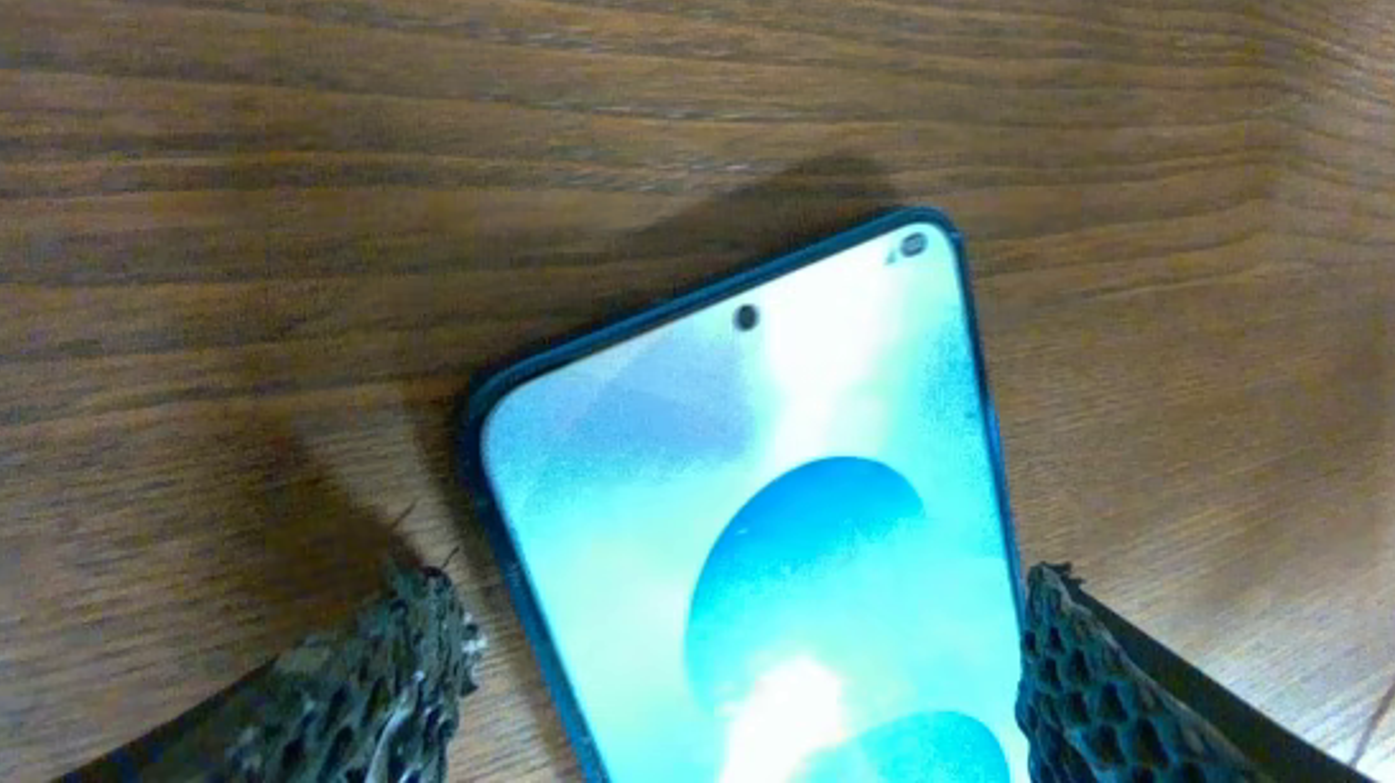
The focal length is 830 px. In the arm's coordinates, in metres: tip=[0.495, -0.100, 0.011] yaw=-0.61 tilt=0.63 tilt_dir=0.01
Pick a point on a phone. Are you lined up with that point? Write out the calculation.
Phone: at (735, 468)
Going straight down, the gripper lands at: (700, 582)
Gap right in the picture ≈ 0.005 m
Gap up in the picture ≈ 0.016 m
Picture right, in the arm's axes = (cos(yaw), sin(yaw)) = (cos(-0.61), sin(-0.61)) = (0.820, -0.573)
Picture up, in the arm's axes = (-sin(yaw), cos(yaw)) = (0.573, 0.820)
Move = gap right * picture right + gap up * picture up = 0.005 * (0.820, -0.573) + 0.016 * (0.573, 0.820) = (0.013, 0.010) m
New position = tip + move = (0.495, -0.100) + (0.013, 0.010) = (0.508, -0.090) m
Length of the move = sqrt(0.013^2 + 0.010^2) = 0.016 m
Lined up (within 0.02 m)? 0.016 < 0.02, so yes
